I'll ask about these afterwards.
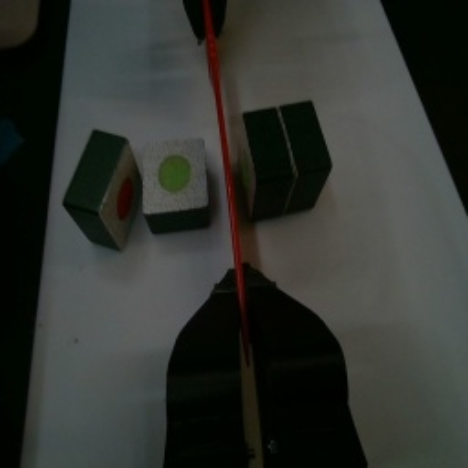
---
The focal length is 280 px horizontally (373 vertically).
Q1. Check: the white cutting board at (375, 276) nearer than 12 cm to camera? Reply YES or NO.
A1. NO.

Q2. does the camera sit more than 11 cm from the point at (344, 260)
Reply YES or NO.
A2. YES.

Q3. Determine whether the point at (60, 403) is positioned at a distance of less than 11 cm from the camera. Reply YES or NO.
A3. NO.

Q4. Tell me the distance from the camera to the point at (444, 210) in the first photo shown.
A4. About 17.3 cm.

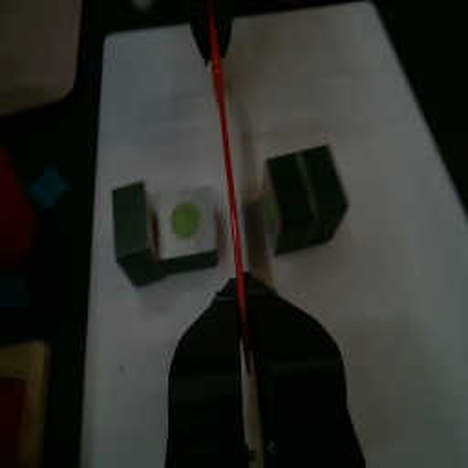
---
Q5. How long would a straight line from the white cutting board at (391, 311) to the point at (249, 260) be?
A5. About 8.9 cm.

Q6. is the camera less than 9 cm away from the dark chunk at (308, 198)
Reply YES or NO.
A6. NO.

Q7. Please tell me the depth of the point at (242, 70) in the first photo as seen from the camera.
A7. About 20.4 cm.

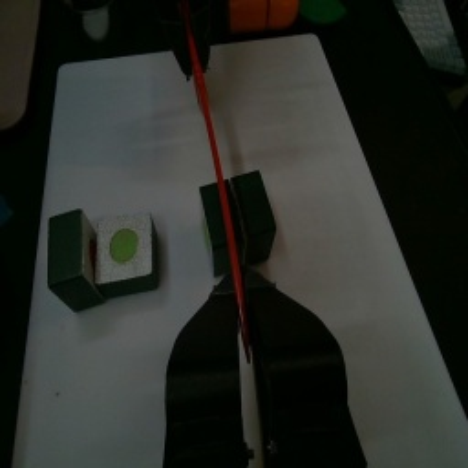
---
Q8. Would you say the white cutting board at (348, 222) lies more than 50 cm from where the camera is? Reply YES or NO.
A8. NO.

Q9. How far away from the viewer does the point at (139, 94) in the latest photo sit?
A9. About 24.6 cm.

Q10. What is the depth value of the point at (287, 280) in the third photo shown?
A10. About 18.8 cm.

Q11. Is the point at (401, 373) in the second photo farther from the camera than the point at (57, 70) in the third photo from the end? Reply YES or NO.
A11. NO.

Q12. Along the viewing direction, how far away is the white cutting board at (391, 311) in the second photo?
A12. About 16.8 cm.

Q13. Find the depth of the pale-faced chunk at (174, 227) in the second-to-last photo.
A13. About 16.5 cm.

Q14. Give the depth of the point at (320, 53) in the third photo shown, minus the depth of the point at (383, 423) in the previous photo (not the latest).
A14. 11.9 cm.

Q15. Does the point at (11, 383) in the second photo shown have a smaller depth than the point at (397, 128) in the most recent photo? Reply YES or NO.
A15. YES.

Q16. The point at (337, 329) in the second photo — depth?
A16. About 16.5 cm.

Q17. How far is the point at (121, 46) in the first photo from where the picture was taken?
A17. About 20.9 cm.

